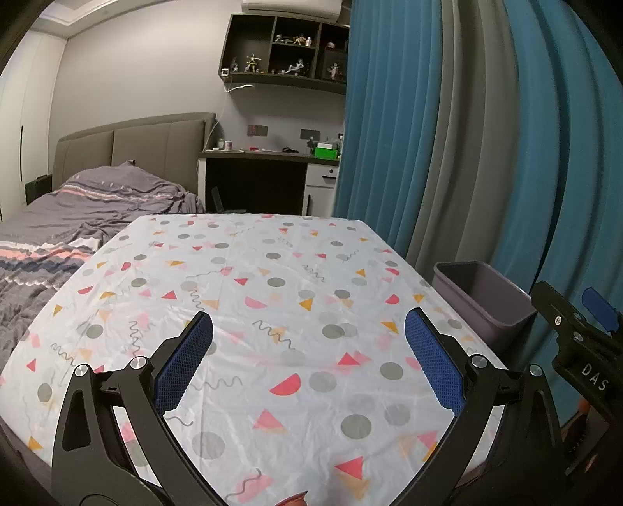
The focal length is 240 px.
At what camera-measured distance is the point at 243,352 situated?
0.26m

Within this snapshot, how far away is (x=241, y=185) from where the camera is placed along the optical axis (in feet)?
5.49

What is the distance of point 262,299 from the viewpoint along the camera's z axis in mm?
363

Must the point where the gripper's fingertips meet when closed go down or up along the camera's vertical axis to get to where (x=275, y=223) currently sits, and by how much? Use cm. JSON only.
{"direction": "up", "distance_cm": 10.9}

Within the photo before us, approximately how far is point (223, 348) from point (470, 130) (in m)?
0.76

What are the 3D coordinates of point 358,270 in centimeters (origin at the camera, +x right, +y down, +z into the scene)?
(10.3, 4.6, 48.9)

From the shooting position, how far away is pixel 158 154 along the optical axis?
55.71 inches

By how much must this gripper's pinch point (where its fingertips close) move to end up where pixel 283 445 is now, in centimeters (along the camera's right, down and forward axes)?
(-2.4, 14.6, 2.9)

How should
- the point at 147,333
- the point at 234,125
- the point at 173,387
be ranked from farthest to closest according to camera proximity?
the point at 234,125 → the point at 147,333 → the point at 173,387

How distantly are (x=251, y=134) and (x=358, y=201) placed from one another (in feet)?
3.84

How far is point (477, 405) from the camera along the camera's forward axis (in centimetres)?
4.4

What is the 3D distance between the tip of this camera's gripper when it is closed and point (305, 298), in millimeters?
255

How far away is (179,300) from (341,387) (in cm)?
26.6

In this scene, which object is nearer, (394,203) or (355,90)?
(394,203)

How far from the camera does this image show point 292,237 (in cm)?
60.7

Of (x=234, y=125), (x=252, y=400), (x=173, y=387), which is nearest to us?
(x=173, y=387)

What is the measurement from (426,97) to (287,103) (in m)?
1.45

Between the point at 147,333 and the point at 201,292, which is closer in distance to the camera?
the point at 147,333

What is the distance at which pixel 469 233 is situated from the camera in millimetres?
546

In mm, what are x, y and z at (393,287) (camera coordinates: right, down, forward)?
(165, 77, 442)

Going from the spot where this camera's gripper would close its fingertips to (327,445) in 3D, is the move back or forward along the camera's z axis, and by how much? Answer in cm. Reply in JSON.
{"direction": "forward", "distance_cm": 3.3}

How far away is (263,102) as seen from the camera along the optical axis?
1.67m

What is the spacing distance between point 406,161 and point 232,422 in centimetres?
85.4

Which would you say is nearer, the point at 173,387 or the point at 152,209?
the point at 173,387

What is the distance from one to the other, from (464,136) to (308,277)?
57.8cm

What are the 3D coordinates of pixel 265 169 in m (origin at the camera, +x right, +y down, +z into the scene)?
(-0.307, -0.551, 1.586)

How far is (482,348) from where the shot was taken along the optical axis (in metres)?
0.28
